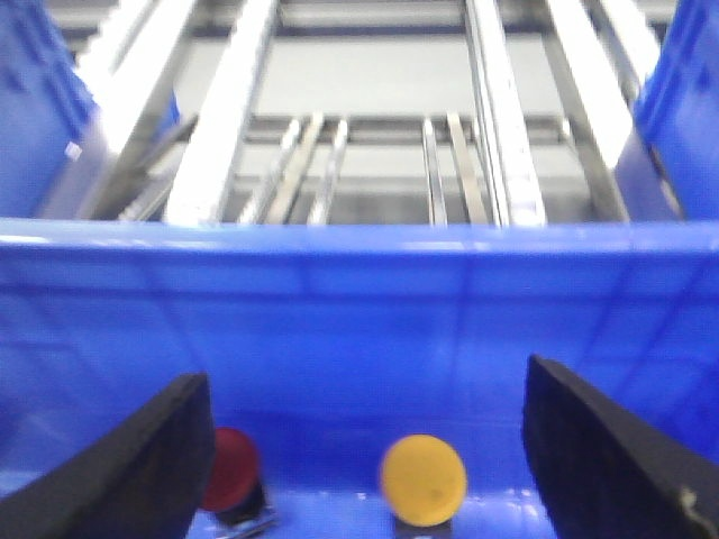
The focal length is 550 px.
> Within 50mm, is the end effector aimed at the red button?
no
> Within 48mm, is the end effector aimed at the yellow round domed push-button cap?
no
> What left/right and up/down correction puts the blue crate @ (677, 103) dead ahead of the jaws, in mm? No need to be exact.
right 245mm / up 32mm
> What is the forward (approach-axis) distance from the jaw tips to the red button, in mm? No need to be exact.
around 104mm
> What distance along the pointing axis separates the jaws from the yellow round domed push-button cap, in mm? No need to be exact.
around 94mm
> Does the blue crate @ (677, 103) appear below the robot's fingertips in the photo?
no
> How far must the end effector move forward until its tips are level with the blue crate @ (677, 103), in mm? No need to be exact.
around 337mm
